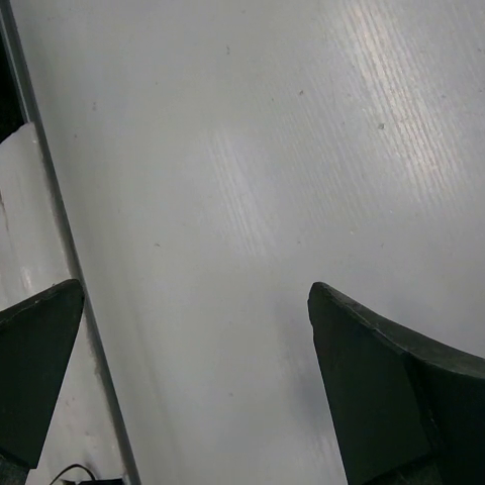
the taped strip at pixel column 18, row 222 forward offset from the jaw tips along the approach axis - 0.240 m
the taped strip at pixel column 18, row 222 lateral displacement from the gripper axis - Left 0.226 m
